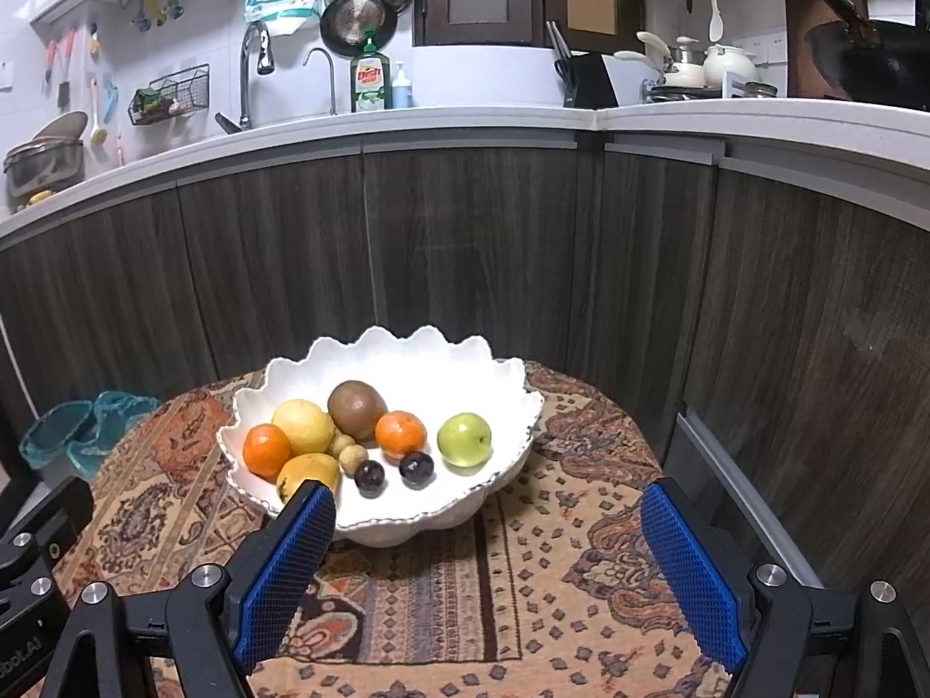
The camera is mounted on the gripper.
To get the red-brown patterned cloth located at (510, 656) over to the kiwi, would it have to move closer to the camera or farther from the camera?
farther

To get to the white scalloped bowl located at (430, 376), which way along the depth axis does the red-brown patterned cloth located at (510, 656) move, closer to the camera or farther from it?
farther

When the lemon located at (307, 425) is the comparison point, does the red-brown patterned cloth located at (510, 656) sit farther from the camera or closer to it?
closer

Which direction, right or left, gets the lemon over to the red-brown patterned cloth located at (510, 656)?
right

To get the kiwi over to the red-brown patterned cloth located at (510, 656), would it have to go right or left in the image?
right

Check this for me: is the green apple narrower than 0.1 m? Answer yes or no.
yes

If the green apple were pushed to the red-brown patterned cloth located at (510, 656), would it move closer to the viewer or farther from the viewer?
closer

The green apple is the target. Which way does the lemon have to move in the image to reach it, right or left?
right

